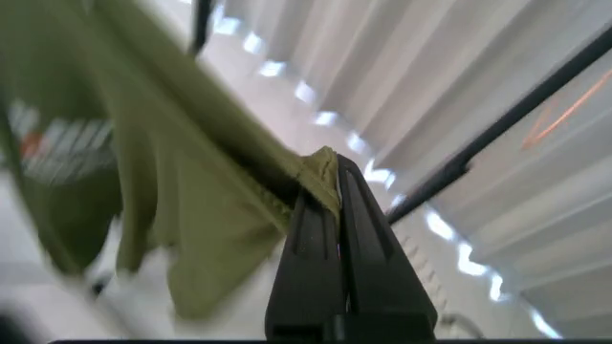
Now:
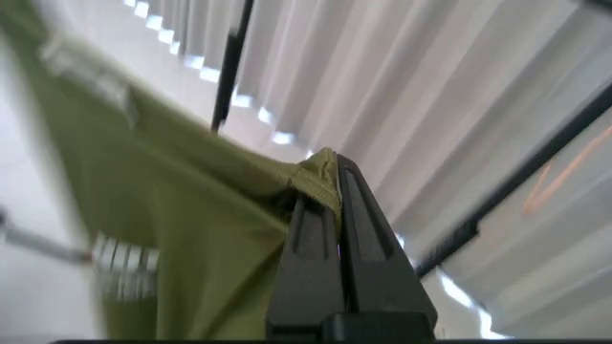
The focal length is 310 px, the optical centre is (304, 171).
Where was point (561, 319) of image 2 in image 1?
[539, 249]
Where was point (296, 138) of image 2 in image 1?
[286, 68]
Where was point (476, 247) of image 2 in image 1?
[468, 181]
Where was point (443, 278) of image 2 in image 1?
[429, 213]
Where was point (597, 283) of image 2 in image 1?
[578, 216]
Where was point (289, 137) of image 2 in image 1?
[278, 68]
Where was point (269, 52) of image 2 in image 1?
out of view
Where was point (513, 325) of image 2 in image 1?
[493, 254]
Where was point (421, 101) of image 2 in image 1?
[421, 27]
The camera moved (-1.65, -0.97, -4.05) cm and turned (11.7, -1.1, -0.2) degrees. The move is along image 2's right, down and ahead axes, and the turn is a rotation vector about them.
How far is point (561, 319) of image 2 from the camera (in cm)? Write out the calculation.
Same point in image 1: (539, 249)
Lens distortion: small
Without the rotation = (539, 249) rotated by (-11.7, 1.1, 0.2) degrees = (567, 324)
Disparity in x = 567 − 561 = 6 px, too small to triangulate
Estimated depth ≈ 115.2 cm
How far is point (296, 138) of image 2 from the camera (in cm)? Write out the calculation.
Same point in image 1: (286, 68)
Lens distortion: small
Without the rotation = (286, 68) rotated by (-11.7, 1.1, 0.2) degrees = (293, 135)
Disparity in x = 293 − 296 = -3 px, too small to triangulate
Estimated depth ≈ 183.9 cm
